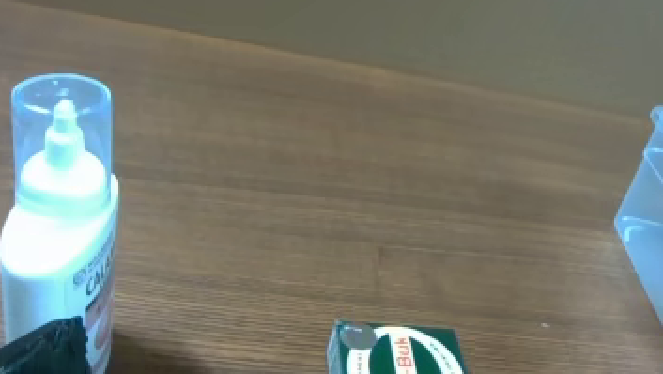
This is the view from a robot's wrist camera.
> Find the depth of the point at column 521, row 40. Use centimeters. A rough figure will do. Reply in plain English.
The estimated depth of the point at column 521, row 40 from the camera is 60 cm.
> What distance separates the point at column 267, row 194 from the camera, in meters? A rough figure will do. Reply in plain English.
Looking through the camera, the point at column 267, row 194 is about 0.41 m away.
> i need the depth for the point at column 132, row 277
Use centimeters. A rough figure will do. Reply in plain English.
Relative to the camera, the point at column 132, row 277 sits at a depth of 33 cm.
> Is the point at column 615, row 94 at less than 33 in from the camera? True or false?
true
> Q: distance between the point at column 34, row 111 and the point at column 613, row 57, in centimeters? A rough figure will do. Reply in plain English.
The real-world distance between the point at column 34, row 111 and the point at column 613, row 57 is approximately 58 cm.
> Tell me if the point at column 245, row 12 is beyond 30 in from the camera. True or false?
false
